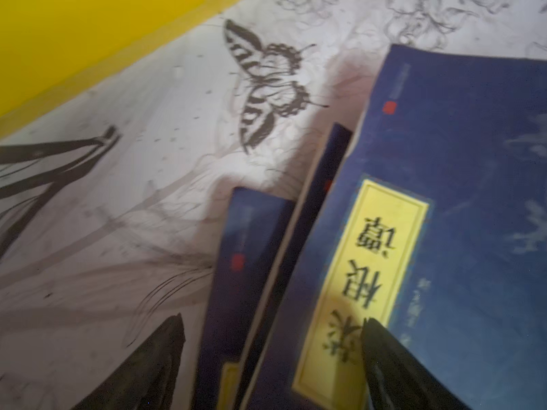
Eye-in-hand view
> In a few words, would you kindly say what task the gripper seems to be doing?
Picking up a book
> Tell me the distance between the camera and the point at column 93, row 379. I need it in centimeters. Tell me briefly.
Maybe 12.0 cm.
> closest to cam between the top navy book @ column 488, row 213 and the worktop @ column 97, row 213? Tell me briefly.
Closer: the top navy book
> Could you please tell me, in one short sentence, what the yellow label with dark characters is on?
The yellow label is on the cover of the top navy book.
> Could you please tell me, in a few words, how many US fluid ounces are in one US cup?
8 fluid ounces
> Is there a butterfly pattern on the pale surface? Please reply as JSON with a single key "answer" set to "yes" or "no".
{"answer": "yes"}
